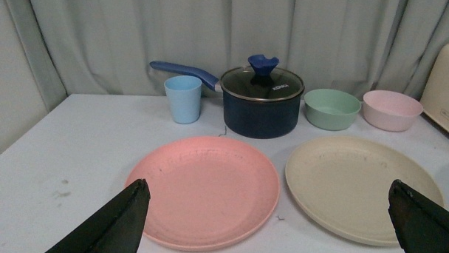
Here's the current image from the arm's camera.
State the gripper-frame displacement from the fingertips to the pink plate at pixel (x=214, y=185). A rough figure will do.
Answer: left 42mm; down 250mm; forward 271mm
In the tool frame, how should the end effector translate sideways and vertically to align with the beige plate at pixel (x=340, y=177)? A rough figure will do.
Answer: right 162mm; down 252mm
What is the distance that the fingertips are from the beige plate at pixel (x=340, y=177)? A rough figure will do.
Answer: 417mm
